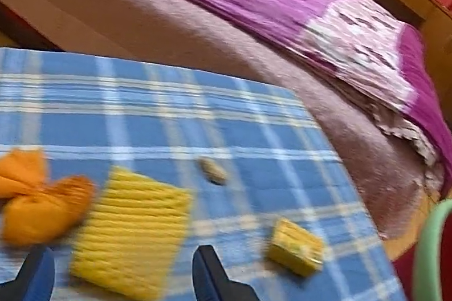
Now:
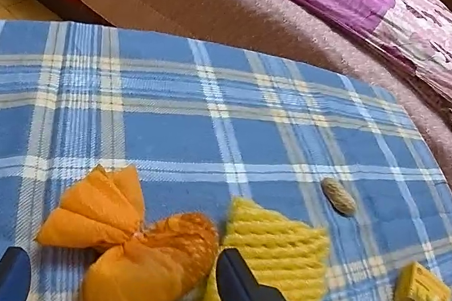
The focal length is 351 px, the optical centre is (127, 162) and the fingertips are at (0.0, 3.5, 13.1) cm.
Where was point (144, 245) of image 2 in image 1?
[43, 193]
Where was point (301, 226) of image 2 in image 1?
[168, 186]
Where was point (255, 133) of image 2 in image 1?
[143, 125]
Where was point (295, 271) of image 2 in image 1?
[159, 217]
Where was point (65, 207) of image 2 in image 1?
out of view
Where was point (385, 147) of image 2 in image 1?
[270, 134]
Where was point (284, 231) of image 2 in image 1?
[152, 189]
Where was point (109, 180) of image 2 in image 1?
[24, 156]
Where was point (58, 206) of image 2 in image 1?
out of view
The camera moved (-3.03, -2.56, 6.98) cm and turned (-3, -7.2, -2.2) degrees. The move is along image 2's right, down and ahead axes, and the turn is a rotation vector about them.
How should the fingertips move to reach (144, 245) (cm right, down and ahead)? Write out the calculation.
In image 1: (43, 193)
Lens distortion: small
Without the rotation = (43, 193) rotated by (3, 7.2, 2.2) degrees = (88, 172)
Disparity in y = 172 - 245 = -73 px
Pixels from centre = 172 - 162 = 10 px
Depth = (focal length * move down - pixels from centre * move ahead) / disparity = (351 * (-2.56) - 10 * 6.98) / (-73) = (-898.56 - 69.8) / (-73) = -968.36 / (-73) = 13.3 cm
Right of the camera = (x - centre x) * depth / focal length = (144 - 127) * 13.3 / 351 = 0.6 cm
Down from the camera = (y - centre y) * depth / focal length = (245 - 162) * 13.3 / 351 = 3.1 cm
Offset = (right, down, depth) - fingertips = (0.6, 3.1, 13.3) - (0.0, 3.5, 13.1) = (0.6, -0.4, 0.2) cm
Between the fingers? yes
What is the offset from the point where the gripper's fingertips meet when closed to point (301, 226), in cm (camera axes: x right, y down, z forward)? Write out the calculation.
In image 1: (168, 186)
Lens distortion: too large to triangulate
Depth by eye ~ 15.3 cm
Right of the camera ~ 8.4 cm
Down from the camera ~ 3.1 cm
Offset = (right, down, depth) - fingertips = (8.4, 3.1, 15.3) - (0.0, 3.5, 13.1) = (8.4, -0.4, 2.2) cm
Between the fingers? no
